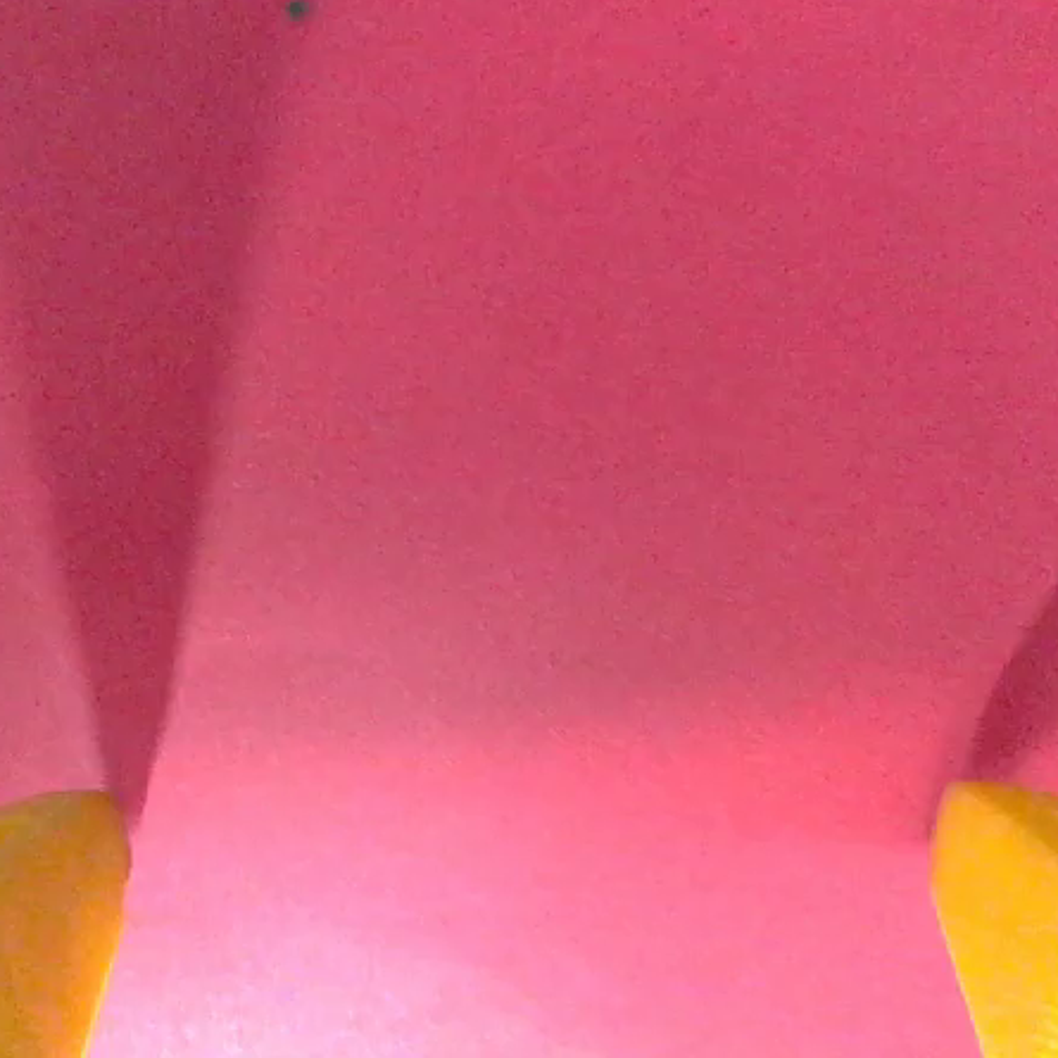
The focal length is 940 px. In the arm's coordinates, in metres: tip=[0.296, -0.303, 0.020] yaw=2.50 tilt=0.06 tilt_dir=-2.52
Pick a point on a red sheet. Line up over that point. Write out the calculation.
Red sheet: at (526, 391)
Where the gripper would land: (523, 819)
Gap right in the image: about 0.000 m
Gap up in the image: about 0.046 m
Image right, in the arm's axes = (cos(yaw), sin(yaw)) = (cos(2.50), sin(2.50)) = (-0.801, 0.598)
Image up, in the arm's axes = (-sin(yaw), cos(yaw)) = (-0.598, -0.801)
Move = gap right * image right + gap up * image up = 0.000 * (-0.801, 0.598) + 0.046 * (-0.598, -0.801) = (-0.028, -0.037) m
Target = tip + move = (0.296, -0.303) + (-0.028, -0.037) = (0.268, -0.340) m
Length of the move = sqrt((-0.028)^2 + (-0.037)^2) = 0.046 m
Already lined up (within 0.02 m)? 0.046 >= 0.02, so no
